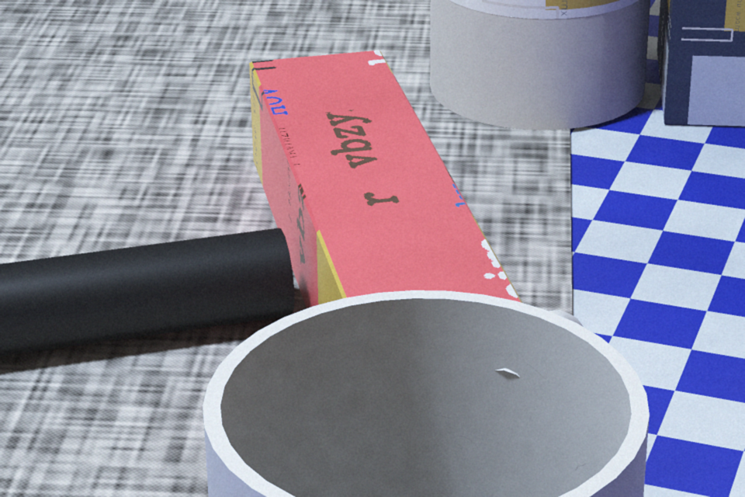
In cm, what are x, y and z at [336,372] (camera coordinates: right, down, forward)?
(-0.7, 2.4, 36.2)

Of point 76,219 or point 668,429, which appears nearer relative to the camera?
point 668,429

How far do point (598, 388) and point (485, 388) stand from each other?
0.029 metres

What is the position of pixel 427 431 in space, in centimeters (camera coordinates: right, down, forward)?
(1.1, 3.6, 37.3)

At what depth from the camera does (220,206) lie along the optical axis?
591 mm

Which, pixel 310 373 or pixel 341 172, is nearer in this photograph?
pixel 310 373

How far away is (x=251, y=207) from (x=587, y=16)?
0.424 feet

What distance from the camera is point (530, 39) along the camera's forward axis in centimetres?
62.4

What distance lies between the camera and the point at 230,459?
31.2cm

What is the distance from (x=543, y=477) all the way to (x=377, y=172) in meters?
0.178

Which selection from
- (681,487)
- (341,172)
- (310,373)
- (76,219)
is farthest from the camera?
(76,219)

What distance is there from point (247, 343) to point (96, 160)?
0.289m

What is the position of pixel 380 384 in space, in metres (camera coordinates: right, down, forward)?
(0.002, 0.026, 0.367)

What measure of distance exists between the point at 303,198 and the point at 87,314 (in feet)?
0.218

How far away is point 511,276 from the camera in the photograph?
55.0 cm

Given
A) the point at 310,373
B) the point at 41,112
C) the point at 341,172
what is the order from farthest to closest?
1. the point at 41,112
2. the point at 341,172
3. the point at 310,373

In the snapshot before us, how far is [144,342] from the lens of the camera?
0.519 meters

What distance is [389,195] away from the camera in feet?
1.694

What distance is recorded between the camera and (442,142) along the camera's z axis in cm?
63.1

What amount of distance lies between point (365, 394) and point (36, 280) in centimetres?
16.2

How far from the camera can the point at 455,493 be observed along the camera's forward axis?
37.9 cm

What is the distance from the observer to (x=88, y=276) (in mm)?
503
